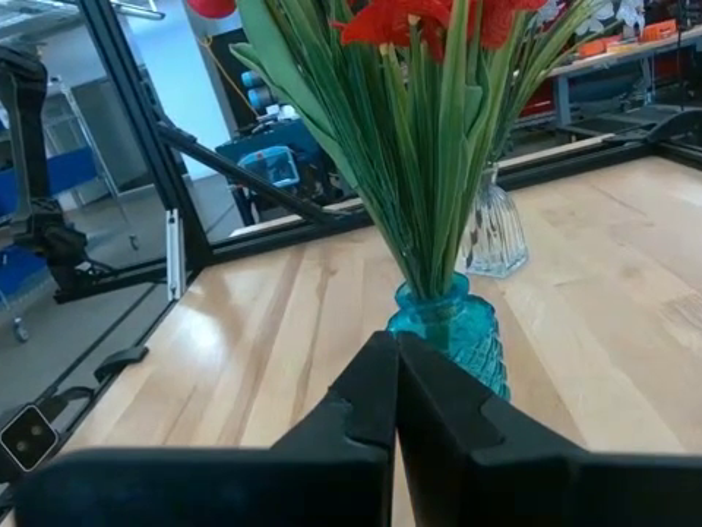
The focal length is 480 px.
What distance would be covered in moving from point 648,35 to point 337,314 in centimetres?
319.6

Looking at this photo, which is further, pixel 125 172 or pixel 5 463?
pixel 125 172

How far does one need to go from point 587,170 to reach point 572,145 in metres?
0.099

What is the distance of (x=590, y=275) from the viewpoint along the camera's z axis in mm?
443

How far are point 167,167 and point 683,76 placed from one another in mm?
4300

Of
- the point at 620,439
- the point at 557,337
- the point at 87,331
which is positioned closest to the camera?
the point at 620,439

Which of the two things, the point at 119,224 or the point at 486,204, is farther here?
the point at 119,224

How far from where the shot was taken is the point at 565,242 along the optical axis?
0.520m

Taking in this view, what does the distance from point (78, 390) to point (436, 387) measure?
20.54 inches

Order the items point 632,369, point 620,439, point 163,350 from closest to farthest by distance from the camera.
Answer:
point 620,439 → point 632,369 → point 163,350

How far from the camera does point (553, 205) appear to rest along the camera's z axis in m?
0.629

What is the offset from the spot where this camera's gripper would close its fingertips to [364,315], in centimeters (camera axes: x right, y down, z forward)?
(0.3, 3.5, 38.5)

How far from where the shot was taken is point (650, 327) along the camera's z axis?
1.165 feet

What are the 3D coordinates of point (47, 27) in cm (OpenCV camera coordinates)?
(-278.5, -216.6, 434.1)

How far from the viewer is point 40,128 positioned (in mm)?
794

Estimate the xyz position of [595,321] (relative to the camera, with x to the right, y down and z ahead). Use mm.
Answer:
(197, 47, 379)

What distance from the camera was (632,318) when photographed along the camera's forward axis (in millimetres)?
370

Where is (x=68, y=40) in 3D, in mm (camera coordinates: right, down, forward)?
(-2650, -2086, 4428)

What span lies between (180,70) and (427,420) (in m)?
5.377

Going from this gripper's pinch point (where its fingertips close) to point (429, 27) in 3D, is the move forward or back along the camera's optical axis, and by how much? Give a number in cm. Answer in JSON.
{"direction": "forward", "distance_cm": 5.2}

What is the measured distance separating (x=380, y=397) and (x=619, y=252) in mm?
476

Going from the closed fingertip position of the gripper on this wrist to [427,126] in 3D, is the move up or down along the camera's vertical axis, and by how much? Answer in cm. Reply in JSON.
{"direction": "up", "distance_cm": 7.1}

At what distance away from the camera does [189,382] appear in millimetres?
467

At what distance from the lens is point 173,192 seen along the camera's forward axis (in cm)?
74.6

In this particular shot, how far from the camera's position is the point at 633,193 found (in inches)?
23.28

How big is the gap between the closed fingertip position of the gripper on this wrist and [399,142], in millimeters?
100
